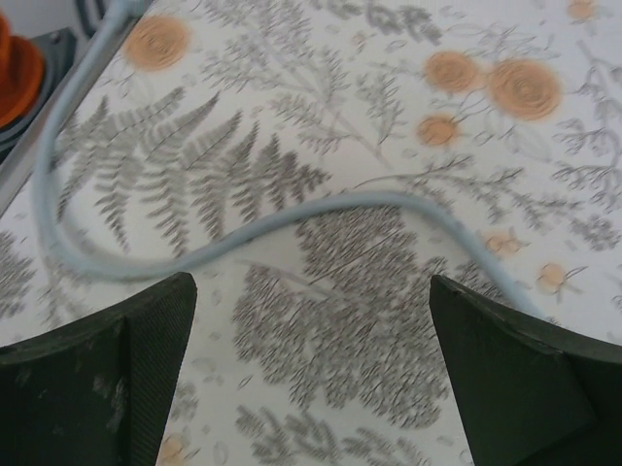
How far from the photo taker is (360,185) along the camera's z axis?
0.201m

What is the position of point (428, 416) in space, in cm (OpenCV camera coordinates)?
(5.4, 8.2, 17.0)

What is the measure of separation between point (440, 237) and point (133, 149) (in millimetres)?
174

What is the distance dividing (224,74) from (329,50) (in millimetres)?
64

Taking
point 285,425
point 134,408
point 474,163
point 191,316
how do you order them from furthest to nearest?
point 474,163, point 285,425, point 191,316, point 134,408

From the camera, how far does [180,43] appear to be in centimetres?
23.2

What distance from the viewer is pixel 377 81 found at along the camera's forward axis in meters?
0.217

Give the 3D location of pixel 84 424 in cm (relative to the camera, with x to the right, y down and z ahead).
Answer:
(-4.6, 3.9, 7.7)

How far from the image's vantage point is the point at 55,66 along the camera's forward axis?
267 millimetres

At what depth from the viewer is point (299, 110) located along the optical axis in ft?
0.705

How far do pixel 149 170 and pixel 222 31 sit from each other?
0.099 m

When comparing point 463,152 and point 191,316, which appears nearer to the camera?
point 191,316

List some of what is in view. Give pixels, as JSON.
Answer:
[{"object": "grey cable", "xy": [293, 218]}]

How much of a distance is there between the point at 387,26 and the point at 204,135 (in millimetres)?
127

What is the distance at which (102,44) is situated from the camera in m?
0.239

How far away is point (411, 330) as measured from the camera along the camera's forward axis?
0.590 feet

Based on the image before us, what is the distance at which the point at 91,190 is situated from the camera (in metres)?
0.209

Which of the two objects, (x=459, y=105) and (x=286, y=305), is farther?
(x=459, y=105)
